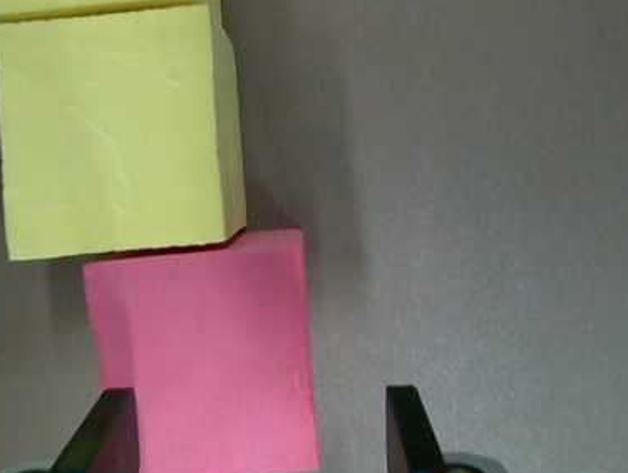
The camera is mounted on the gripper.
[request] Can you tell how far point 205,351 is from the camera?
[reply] 6.8 inches
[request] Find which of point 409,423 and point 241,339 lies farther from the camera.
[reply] Point 241,339
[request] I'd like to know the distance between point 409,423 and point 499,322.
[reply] 4.2 inches
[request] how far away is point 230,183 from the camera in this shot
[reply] 7.5 inches
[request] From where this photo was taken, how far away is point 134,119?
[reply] 6.7 inches
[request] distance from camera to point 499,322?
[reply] 9.3 inches
